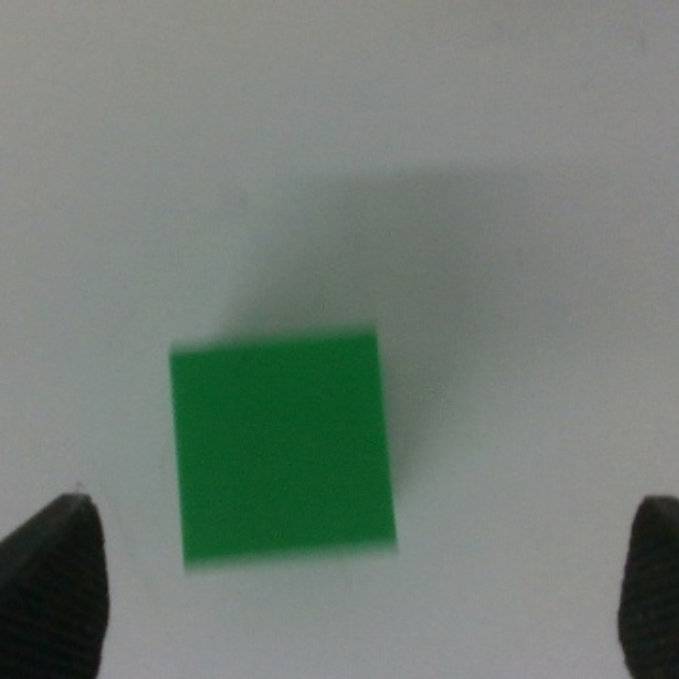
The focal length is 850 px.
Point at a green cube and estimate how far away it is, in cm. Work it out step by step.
Location: (281, 449)
Edge pixels: (270, 335), (291, 556)
Size in the image = sqrt((291 - 270)^2 + (556 - 335)^2) = 222 px
Real size ≈ 4.9 cm
Depth = focal length * real size / size in the image = 850 * 4.9 / 222 = 18.8 cm
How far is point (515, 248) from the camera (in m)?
0.240
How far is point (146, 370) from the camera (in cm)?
23.6
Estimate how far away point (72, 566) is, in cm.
10.6
